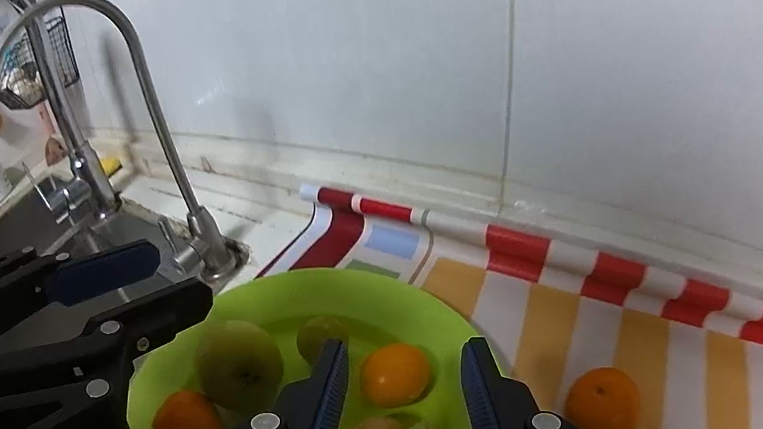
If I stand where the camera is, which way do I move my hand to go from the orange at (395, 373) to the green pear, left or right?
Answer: left
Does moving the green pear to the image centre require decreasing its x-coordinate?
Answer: no
